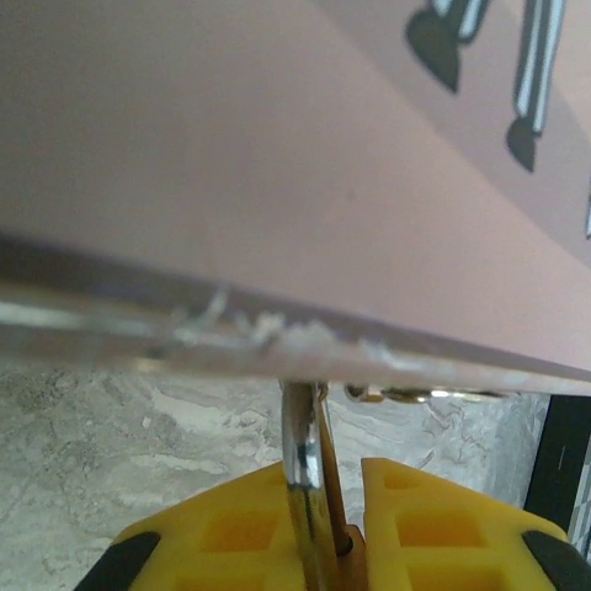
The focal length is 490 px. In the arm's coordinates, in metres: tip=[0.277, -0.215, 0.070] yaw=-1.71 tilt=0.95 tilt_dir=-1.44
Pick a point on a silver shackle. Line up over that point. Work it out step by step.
Silver shackle: at (301, 450)
Going straight down, the gripper lands at: (167, 402)
Error right in the image ≈ -0.027 m (as if seen from straight overhead; perspective puts the point's pixel right of the landing spot)
Error up in the image ≈ 0.024 m (as if seen from straight overhead; perspective puts the point's pixel below the landing spot)
Image right, in the arm's axes = (cos(yaw), sin(yaw)) = (cos(-1.71), sin(-1.71)) = (-0.139, -0.990)
Image up, in the arm's axes = (-sin(yaw), cos(yaw)) = (0.990, -0.139)
Move = error right * image right + error up * image up = -0.027 * (-0.139, -0.990) + 0.024 * (0.990, -0.139) = (0.028, 0.023) m
New position = tip + move = (0.277, -0.215) + (0.028, 0.023) = (0.305, -0.192) m
Length of the move = sqrt(0.028^2 + 0.023^2) = 0.036 m
Lined up before the move (within 0.02 m)? 0.036 >= 0.02, so no
